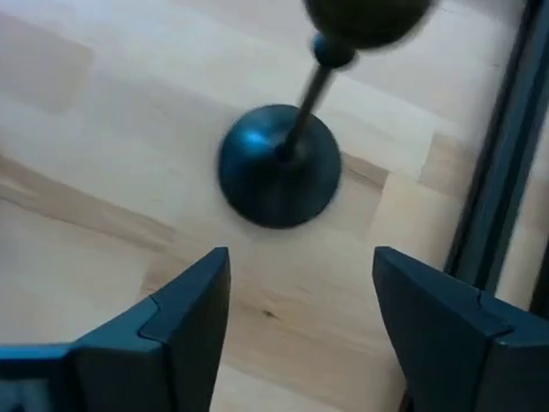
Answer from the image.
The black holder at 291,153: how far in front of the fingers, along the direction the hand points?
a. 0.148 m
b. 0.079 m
b
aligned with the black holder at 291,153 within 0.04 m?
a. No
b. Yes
b
